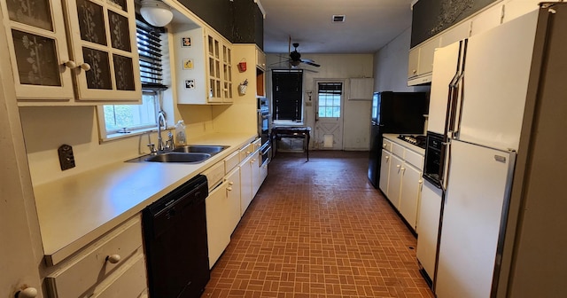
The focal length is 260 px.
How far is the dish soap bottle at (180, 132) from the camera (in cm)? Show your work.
Edges: (180, 119), (180, 145)
Real size ≈ 25.2 cm
Apparent size = 145 - 119 = 26 px
Depth = focal length * real size / apparent size = 260 * 25.2 / 26 = 252.0 cm
